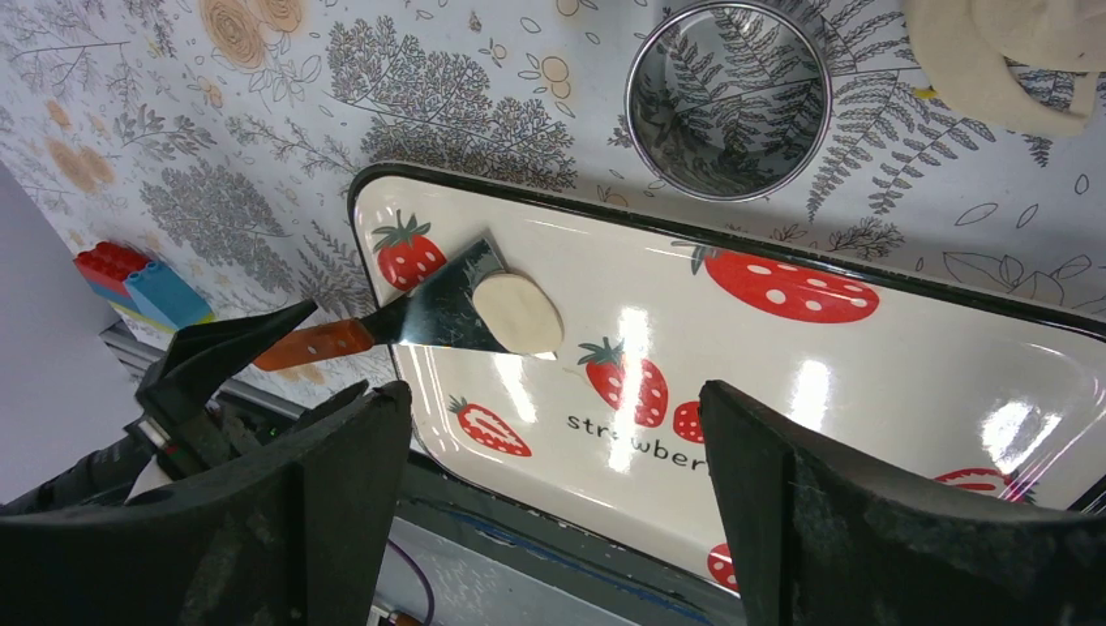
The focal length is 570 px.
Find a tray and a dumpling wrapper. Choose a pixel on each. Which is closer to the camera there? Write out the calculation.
Tray: pixel (942, 374), depth ~ 22.3 cm
Dumpling wrapper: pixel (517, 309), depth ~ 31.0 cm
Compare the depths: 22.3 < 31.0
Closer to the camera: tray
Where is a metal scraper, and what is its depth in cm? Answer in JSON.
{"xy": [428, 318], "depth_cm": 33.8}
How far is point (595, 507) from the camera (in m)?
0.408
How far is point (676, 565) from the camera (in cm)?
39.7
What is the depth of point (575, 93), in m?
0.221
